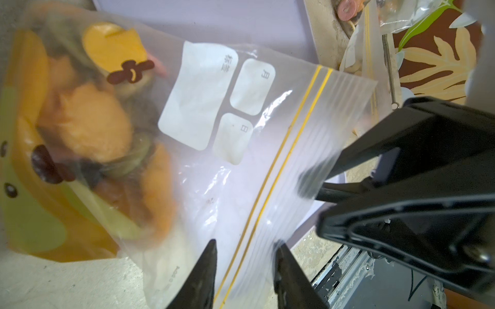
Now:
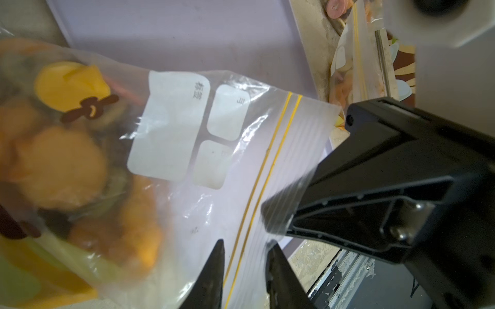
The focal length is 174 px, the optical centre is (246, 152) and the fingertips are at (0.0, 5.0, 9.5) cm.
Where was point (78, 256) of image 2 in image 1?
[104, 206]
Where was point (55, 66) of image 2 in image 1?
[98, 25]
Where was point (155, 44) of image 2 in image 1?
[178, 27]
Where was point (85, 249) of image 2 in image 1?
[110, 202]
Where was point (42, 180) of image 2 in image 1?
[80, 128]
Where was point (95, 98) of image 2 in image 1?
[133, 61]
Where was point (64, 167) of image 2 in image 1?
[100, 122]
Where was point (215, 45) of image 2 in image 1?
[232, 34]
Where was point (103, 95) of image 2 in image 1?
[140, 60]
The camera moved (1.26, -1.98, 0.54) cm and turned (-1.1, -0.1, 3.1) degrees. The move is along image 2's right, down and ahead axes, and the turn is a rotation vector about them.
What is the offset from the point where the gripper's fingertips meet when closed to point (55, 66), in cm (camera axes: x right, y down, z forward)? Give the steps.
In image 1: (98, 25)
Lens distortion: small, but non-square pixels can throw off triangulation
Estimated depth: about 8.4 cm
Right of the camera: about -9.3 cm
Down from the camera: about -3.9 cm
Offset = (right, down, depth) - fingertips = (-9.3, -3.9, 8.4) - (0.0, 5.0, 9.5) = (-9.3, -8.9, -1.1) cm
If I closed now, would that point be between the fingertips? no
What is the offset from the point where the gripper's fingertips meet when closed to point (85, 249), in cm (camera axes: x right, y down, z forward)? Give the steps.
In image 1: (110, 202)
Lens distortion: small
Corrected for the turn = (110, 202) rotated by (1.1, 0.1, -3.1) degrees = (114, 206)
Parallax in y = 206 - 249 = -43 px
Pixels from centre = 206 - 152 = 54 px
Depth = (focal length * move down - pixels from centre * move ahead) / parallax = (174 * (-1.98) - 54 * 0.54) / (-43) = (-344.52 - 29.16) / (-43) = -373.68 / (-43) = 8.7 cm
Right of the camera: about -8.1 cm
Down from the camera: about 4.6 cm
Offset = (right, down, depth) - fingertips = (-8.1, 4.6, 8.7) - (0.0, 5.0, 9.5) = (-8.1, -0.4, -0.8) cm
If I closed now, would that point be between the fingertips? no
